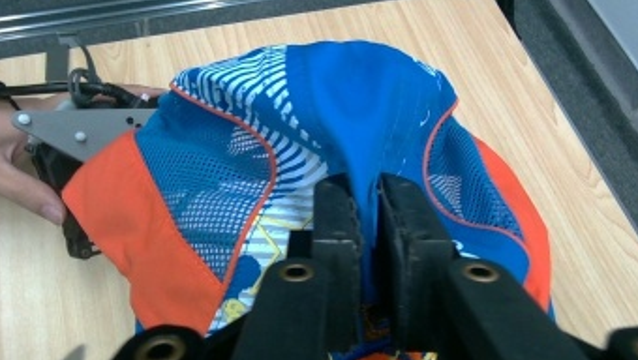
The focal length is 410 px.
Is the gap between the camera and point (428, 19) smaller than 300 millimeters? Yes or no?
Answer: No.
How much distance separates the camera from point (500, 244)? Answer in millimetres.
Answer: ~110 millimeters.
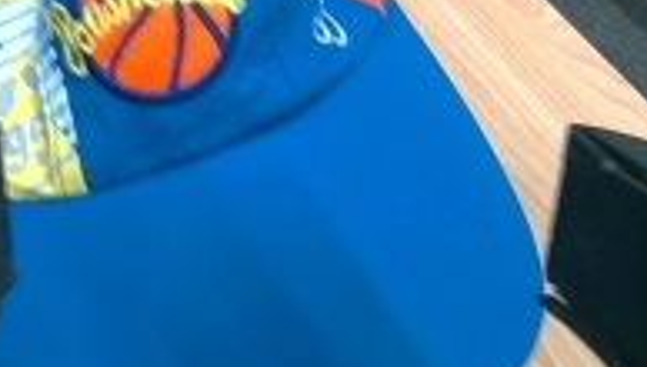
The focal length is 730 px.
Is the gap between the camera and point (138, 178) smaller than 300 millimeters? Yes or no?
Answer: Yes.
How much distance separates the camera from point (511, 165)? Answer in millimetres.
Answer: ~466 millimeters.
